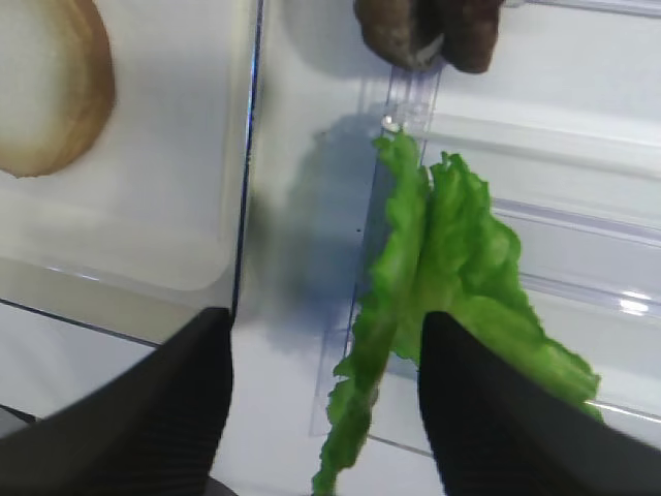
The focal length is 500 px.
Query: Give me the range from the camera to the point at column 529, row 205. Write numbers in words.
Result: twenty centimetres
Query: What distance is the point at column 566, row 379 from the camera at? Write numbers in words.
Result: eleven centimetres
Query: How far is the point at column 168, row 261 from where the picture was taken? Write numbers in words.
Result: twenty-five centimetres
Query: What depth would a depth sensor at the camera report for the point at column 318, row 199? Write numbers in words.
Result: twenty-two centimetres
